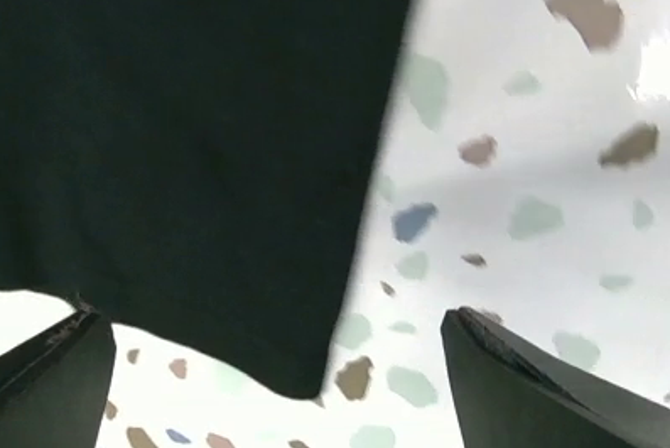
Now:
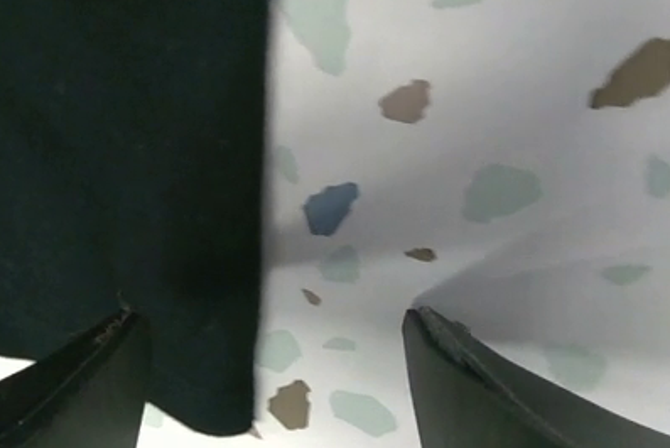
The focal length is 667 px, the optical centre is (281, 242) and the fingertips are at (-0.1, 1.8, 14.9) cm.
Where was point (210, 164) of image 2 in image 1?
[331, 183]
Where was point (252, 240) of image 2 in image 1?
[351, 241]
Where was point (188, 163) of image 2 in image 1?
[315, 180]
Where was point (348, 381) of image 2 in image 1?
[404, 359]
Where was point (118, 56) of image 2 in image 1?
[281, 102]
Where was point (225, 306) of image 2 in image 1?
[323, 290]
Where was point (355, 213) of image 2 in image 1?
[430, 227]
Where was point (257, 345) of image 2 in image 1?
[337, 325]
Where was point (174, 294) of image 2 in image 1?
[286, 278]
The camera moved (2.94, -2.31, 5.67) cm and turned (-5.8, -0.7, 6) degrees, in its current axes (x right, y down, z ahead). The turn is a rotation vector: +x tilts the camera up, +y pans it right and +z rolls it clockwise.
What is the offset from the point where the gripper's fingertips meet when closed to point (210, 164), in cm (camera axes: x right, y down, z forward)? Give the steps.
Same point in image 1: (331, 183)
Lens distortion: small
Without the rotation = (331, 183) rotated by (5.8, 0.7, -6) degrees = (330, 109)
Shift in x = 330 - 210 = 120 px
Pixels from centre = 330 - 281 = 49 px
Depth = (focal length × move right - pixels from centre × move ahead) / shift = (667 × 2.94 - 49 × 5.67) / 120 = (1960.98 - 277.83) / 120 = 1683.15 / 120 = 14.0 cm
Right of the camera = (x - centre x) × depth / focal length = (210 - 281) × 14.0 / 667 = -1.5 cm
Down from the camera = (y - centre y) × depth / focal length = (164 - 242) × 14.0 / 667 = -1.6 cm
Offset = (right, down, depth) - fingertips = (-1.5, -1.6, 14.0) - (-0.1, 1.8, 14.9) = (-1.4, -3.4, -0.9) cm
Would the fingertips close on that exact spot? no
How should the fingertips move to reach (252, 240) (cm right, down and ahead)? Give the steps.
Same point in image 1: (351, 241)
Lens distortion: small
Without the rotation = (351, 241) rotated by (5.8, 0.7, -6) degrees = (356, 165)
Shift in x = 356 - 252 = 104 px
Pixels from centre = 356 - 281 = 75 px
Depth = (focal length × move right - pixels from centre × move ahead) / shift = (667 × 2.94 - 75 × 5.67) / 104 = (1960.98 - 425.25) / 104 = 1535.73 / 104 = 14.8 cm
Right of the camera = (x - centre x) × depth / focal length = (252 - 281) × 14.8 / 667 = -0.6 cm
Down from the camera = (y - centre y) × depth / focal length = (240 - 242) × 14.8 / 667 = 0.0 cm
Offset = (right, down, depth) - fingertips = (-0.6, 0.0, 14.8) - (-0.1, 1.8, 14.9) = (-0.5, -1.8, -0.1) cm
Would the fingertips close on that exact spot? maybe
